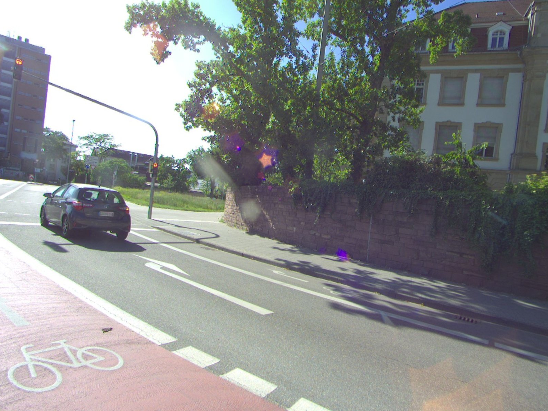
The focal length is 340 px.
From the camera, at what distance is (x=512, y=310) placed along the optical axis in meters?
7.00

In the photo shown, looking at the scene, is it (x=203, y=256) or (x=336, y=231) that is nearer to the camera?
(x=203, y=256)

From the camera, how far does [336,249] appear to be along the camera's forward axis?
40.6 ft

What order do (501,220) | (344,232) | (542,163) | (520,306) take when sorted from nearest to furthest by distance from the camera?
(520,306) → (501,220) → (344,232) → (542,163)

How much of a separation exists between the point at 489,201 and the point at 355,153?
9.24 m

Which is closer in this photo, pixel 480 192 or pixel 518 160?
pixel 480 192

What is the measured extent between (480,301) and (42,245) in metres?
10.2

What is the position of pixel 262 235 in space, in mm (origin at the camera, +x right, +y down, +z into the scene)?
(-560, 1398, 16376)

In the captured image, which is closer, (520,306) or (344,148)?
(520,306)

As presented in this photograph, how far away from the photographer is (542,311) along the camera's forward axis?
713cm

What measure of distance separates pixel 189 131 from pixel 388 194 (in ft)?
29.0

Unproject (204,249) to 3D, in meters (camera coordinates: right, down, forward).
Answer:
(-2.36, 1.43, 11.59)

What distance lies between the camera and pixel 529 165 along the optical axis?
83.2ft

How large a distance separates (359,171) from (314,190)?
6.94 m

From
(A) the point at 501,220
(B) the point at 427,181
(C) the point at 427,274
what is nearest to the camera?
(A) the point at 501,220

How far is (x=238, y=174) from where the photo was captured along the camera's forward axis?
64.0 ft

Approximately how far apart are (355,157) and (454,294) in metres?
12.4

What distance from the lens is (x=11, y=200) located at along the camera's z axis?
20352mm

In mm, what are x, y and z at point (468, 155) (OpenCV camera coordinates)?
(6814, -1692, 11615)

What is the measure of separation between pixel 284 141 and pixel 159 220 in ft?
28.2

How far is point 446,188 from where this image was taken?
10.2m

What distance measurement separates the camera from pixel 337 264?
10.5 meters

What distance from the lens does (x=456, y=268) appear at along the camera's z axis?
940 centimetres
